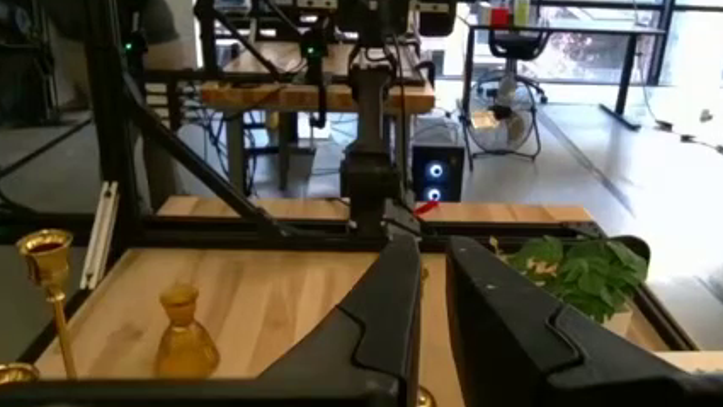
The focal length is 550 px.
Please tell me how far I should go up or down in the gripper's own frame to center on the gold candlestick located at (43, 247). Down: 11.7 centimetres
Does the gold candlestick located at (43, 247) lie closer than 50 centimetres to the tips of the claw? Yes
